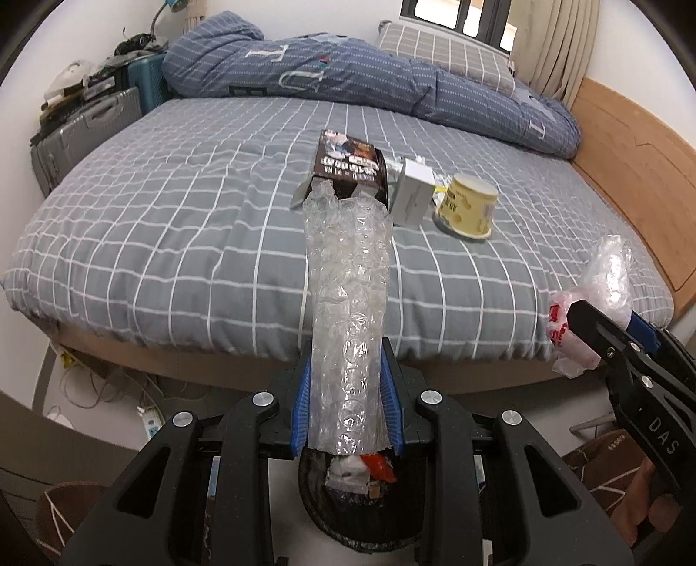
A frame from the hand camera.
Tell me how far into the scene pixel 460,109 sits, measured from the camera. Pixel 460,109 sits 744 millimetres from the camera.
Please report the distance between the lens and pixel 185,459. The estimated depth of pixel 185,459 from the camera is 48 millimetres.
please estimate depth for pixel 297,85 Seen from the camera, pixel 297,85 lies at a depth of 723 millimetres.
